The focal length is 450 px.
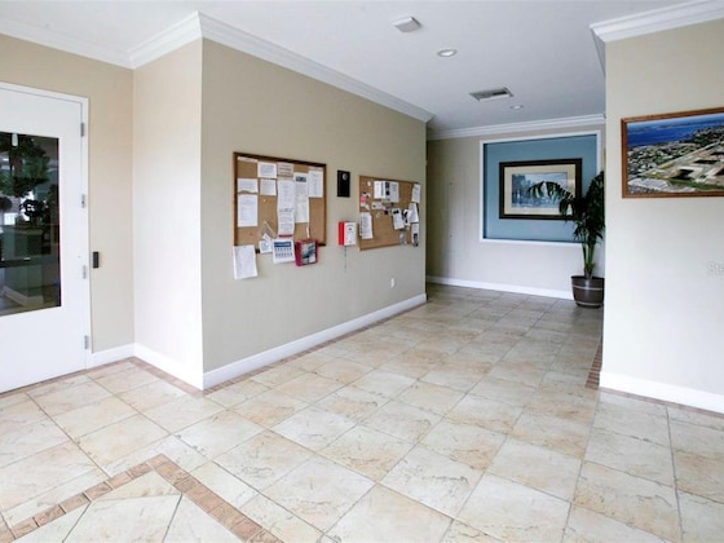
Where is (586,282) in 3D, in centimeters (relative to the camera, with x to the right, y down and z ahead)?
(313, 15, 629)

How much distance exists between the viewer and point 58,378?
11.7ft

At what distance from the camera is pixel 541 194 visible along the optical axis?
6.99 m

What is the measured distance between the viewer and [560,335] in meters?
4.89

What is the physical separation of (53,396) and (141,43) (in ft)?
9.15

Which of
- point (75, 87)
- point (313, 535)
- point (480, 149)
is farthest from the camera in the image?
point (480, 149)

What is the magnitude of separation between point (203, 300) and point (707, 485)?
324cm

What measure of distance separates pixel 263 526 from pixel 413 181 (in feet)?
15.6

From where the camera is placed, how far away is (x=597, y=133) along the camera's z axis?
254 inches

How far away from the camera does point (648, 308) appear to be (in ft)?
10.8

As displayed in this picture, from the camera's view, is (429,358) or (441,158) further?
(441,158)

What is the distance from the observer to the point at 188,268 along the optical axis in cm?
342

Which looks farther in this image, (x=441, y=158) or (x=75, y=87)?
(x=441, y=158)

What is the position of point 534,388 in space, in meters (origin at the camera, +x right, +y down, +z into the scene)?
(1.32, 0.90, 3.45)

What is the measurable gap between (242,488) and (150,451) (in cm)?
69

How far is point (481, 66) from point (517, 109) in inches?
78.3

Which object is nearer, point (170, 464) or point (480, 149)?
point (170, 464)

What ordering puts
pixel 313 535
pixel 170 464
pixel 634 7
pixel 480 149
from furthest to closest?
1. pixel 480 149
2. pixel 634 7
3. pixel 170 464
4. pixel 313 535

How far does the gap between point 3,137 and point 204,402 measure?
2.41 m

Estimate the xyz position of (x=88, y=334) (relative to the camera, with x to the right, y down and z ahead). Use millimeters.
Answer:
(-2313, 530, 3758)

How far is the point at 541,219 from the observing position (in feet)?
23.1

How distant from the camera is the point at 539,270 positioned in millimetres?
7108

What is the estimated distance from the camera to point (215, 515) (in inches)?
79.1
